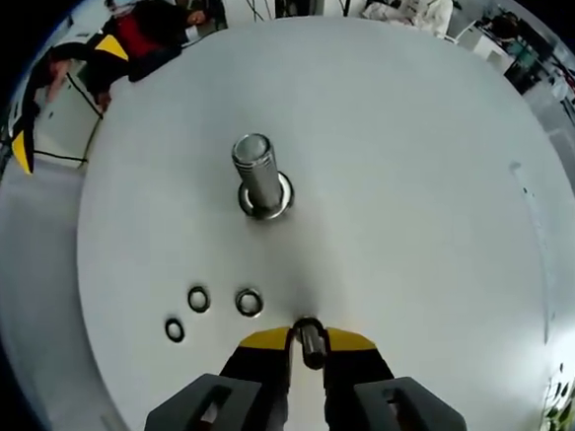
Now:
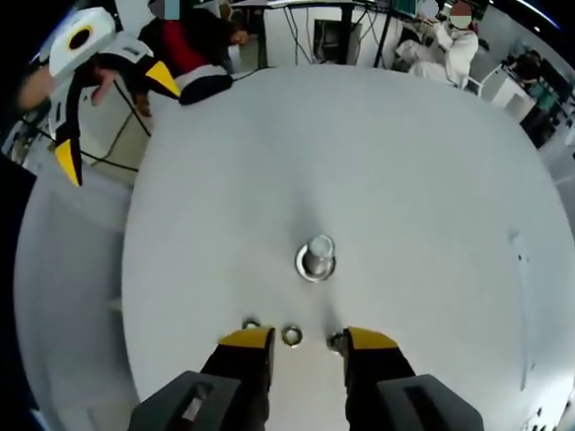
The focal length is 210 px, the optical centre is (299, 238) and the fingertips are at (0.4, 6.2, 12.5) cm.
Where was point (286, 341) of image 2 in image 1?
[241, 310]
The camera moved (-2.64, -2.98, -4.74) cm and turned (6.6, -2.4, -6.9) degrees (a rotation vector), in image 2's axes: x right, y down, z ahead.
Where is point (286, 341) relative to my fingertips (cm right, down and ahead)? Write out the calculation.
In image 1: (241, 310)
Lens distortion: small
Without the rotation = (241, 310) rotated by (-6.6, 2.4, 6.9) degrees = (238, 330)
Shift in x = 238 - 286 = -48 px
Pixels from centre = 238 - 299 = -61 px
Depth = (focal length · move right - pixels from centre · move ahead) / shift = (210 · (-2.64) - (-61) · (-4.74)) / (-48) = (-554.4 - 289.14) / (-48) = -843.54 / (-48) = 17.6 cm
Right of the camera ≈ -1.2 cm
Down from the camera ≈ 9.5 cm
From the fingertips = (right, down, depth) - fingertips = (-1.2, 9.5, 17.6) - (0.4, 6.2, 12.5) = (-1.6, 3.3, 5.1) cm
Between the fingers? no
